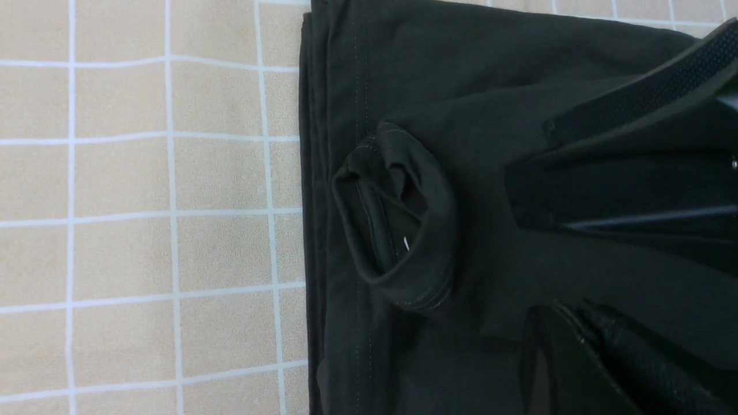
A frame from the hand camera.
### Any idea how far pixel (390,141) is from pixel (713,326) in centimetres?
19.2 cm

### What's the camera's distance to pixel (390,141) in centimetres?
26.8 cm

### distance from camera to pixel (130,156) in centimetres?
26.2 cm

